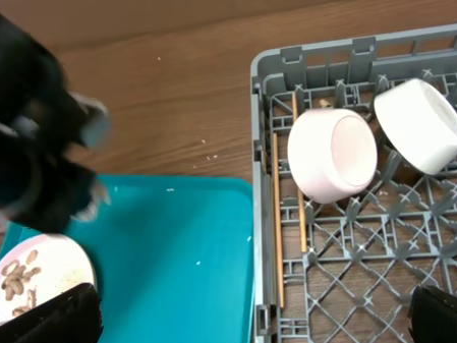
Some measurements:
the large teal tray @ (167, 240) horizontal side vs hand = left
fingertip approach offset of the large teal tray (inches) = 13.1
